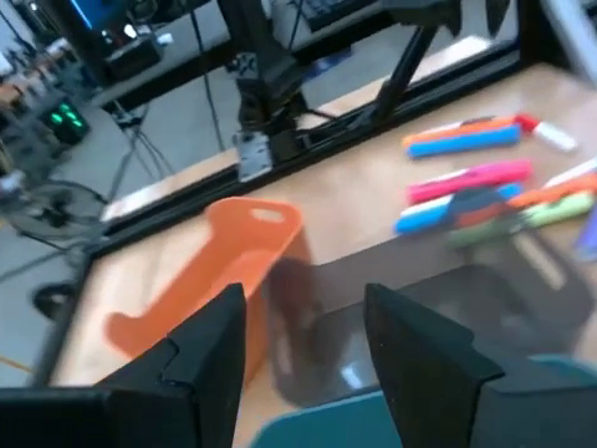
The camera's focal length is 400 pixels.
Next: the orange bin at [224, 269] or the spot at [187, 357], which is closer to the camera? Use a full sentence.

Of the orange bin at [224, 269] and the spot at [187, 357], the camera is closer to the spot at [187, 357].

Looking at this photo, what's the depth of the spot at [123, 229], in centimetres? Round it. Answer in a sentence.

The distance between the camera and the spot at [123, 229] comes out to 65 cm.

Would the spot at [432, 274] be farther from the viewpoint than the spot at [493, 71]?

No

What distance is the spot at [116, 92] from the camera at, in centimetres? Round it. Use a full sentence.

Measured from the camera, the spot at [116, 92] is 91 cm away.

